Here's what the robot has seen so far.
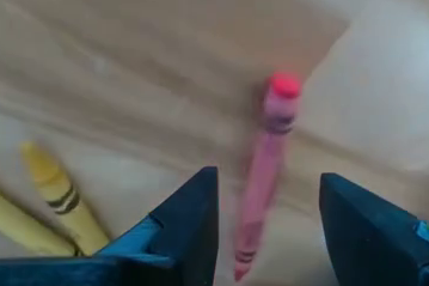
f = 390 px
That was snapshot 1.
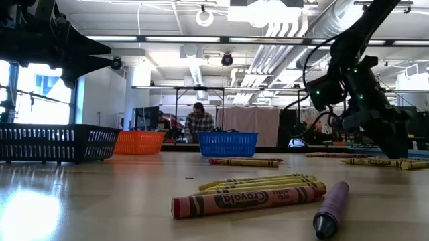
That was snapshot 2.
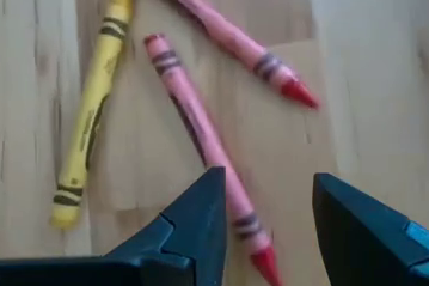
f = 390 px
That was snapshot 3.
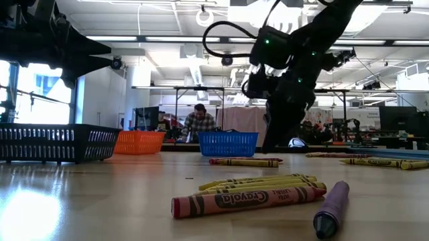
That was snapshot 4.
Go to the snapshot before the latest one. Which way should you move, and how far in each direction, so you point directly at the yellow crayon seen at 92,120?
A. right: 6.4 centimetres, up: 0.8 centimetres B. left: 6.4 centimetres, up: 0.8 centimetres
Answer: B.
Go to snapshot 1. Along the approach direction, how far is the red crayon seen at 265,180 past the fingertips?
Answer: 0.9 centimetres
